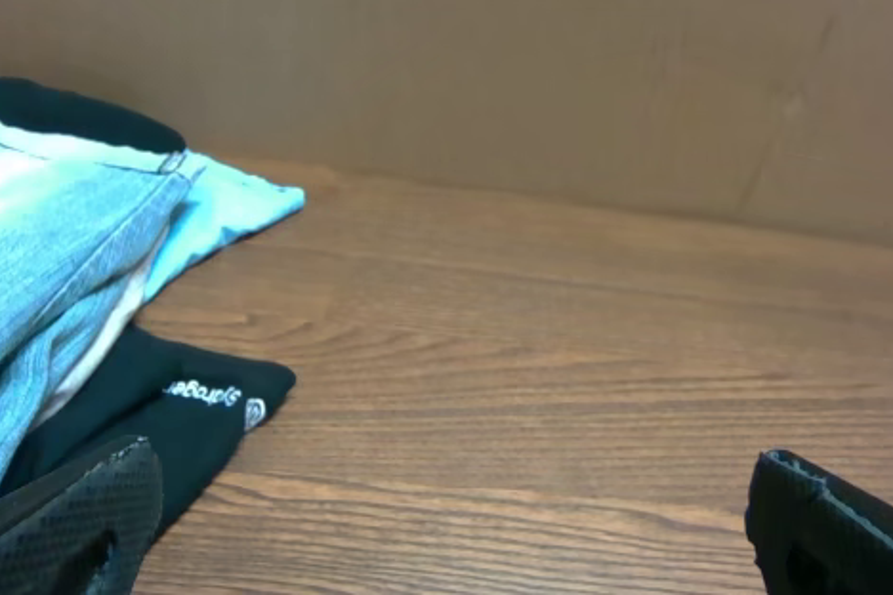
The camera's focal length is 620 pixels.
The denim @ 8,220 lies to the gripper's left.
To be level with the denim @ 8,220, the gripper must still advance 24.1 cm.
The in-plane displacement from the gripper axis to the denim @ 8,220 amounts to 24.9 cm to the left and 6.1 cm down.
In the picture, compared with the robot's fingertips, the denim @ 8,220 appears higher.
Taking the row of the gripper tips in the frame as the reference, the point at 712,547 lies below it.
